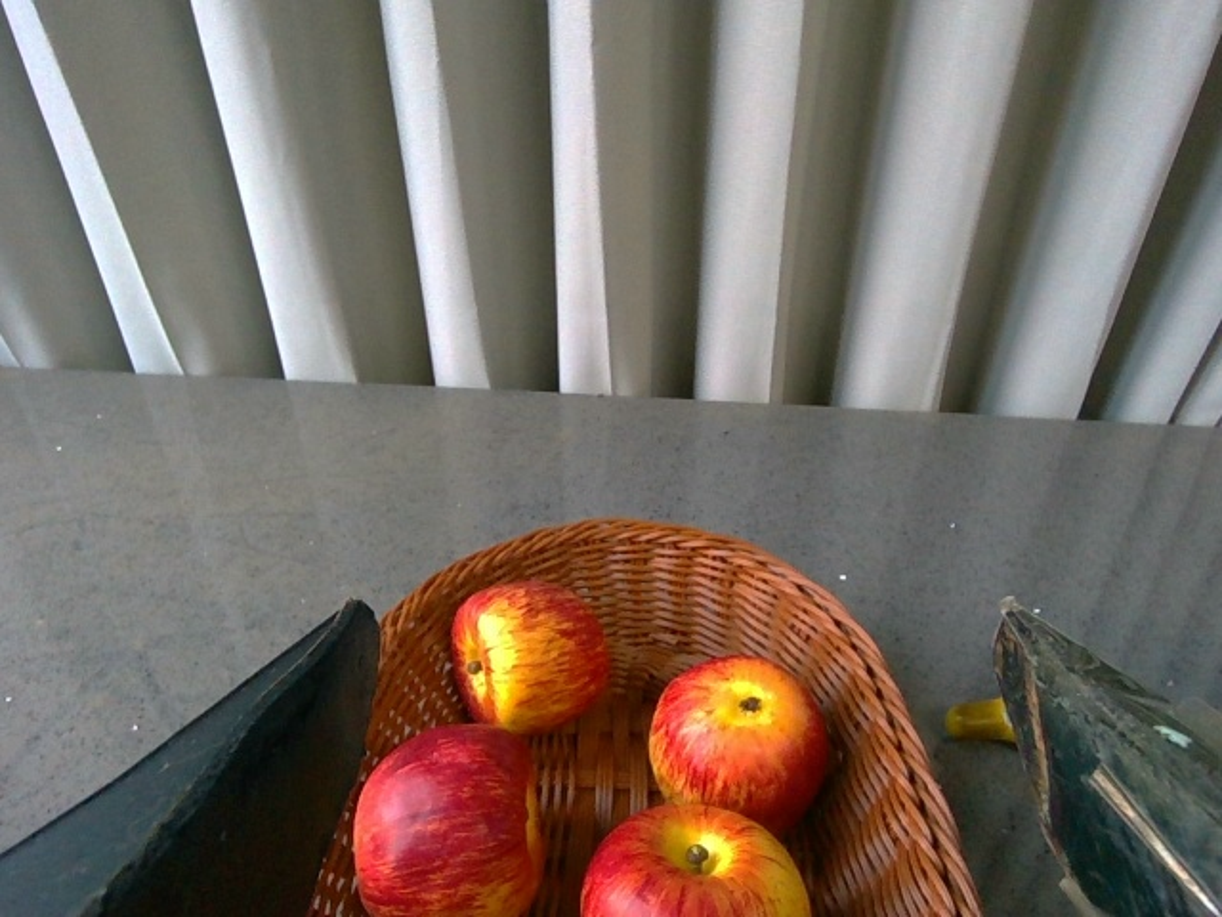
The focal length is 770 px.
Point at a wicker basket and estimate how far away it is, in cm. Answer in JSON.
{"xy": [680, 597], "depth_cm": 39.8}
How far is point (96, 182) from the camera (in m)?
0.60
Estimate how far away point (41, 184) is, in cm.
65.2
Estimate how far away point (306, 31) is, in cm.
55.2
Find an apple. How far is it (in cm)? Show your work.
Location: (447, 841)
Edge pixels: (354, 820), (539, 820)
Size in the image = 539 - 354 = 185 px
Actual size ≈ 6.1 cm
Depth = focal length · actual size / size in the image = 770 · 6.1 / 185 = 25.4 cm
